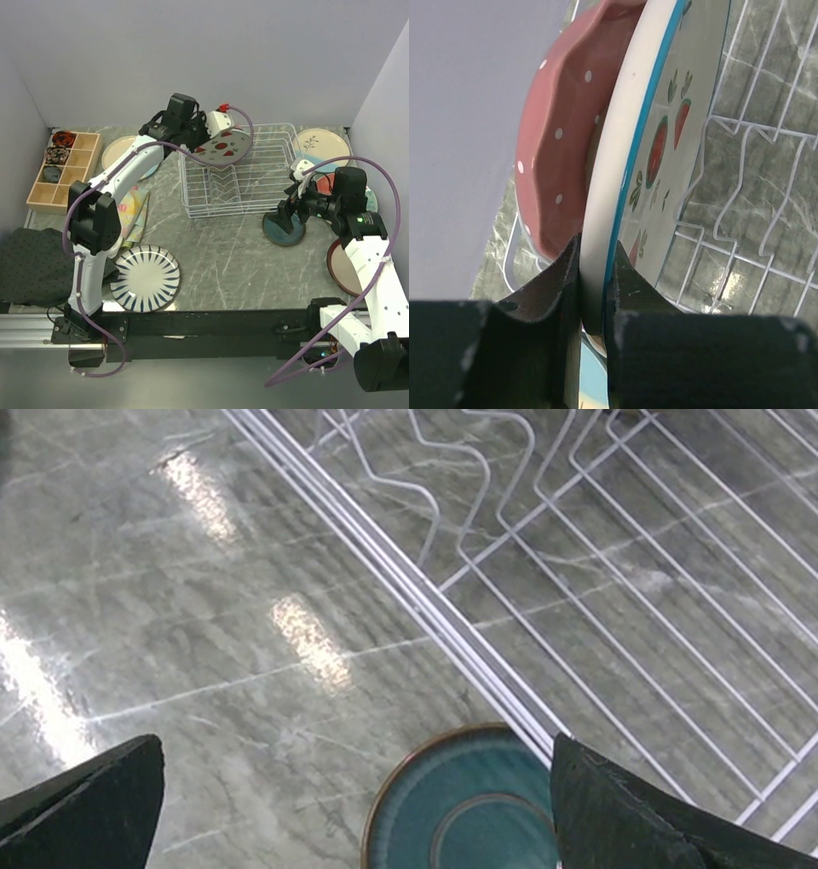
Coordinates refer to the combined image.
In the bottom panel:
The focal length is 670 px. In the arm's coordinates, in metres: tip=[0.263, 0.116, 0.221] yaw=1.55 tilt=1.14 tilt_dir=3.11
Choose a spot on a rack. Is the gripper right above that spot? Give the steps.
Rack: pixel (639, 536)
Where the gripper would land: (354, 811)
Error right in the image ≈ 0.168 m
Error up in the image ≈ 0.162 m
Image right, in the arm's axes = (cos(yaw), sin(yaw)) = (cos(1.55), sin(1.55)) = (0.021, 1.000)
Image up, in the arm's axes = (-sin(yaw), cos(yaw)) = (-1.000, 0.021)
Move = error right × image right + error up × image up = 0.168 × (0.021, 1.000) + 0.162 × (-1.000, 0.021) = (-0.158, 0.171) m
Target = tip + move = (0.263, 0.116) + (-0.158, 0.171) = (0.105, 0.287) m
Distance to move = √((-0.158)² + 0.171²) = 0.233 m
Lined up (within 0.02 m)? 0.233 ≥ 0.02, so no
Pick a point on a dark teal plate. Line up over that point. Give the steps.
Dark teal plate: pixel (475, 862)
Where the gripper would land: (354, 811)
Error right in the image ≈ 0.063 m
Error up in the image ≈ -0.027 m
Image right, in the arm's axes = (cos(yaw), sin(yaw)) = (cos(1.55), sin(1.55)) = (0.021, 1.000)
Image up, in the arm's axes = (-sin(yaw), cos(yaw)) = (-1.000, 0.021)
Move = error right × image right + error up × image up = 0.063 × (0.021, 1.000) + (-0.027) × (-1.000, 0.021) = (0.028, 0.062) m
Target = tip + move = (0.263, 0.116) + (0.028, 0.062) = (0.291, 0.178) m
Distance to move = √(0.028² + 0.062²) = 0.068 m
Lined up to begin with (within 0.02 m)? 0.068 ≥ 0.02, so no
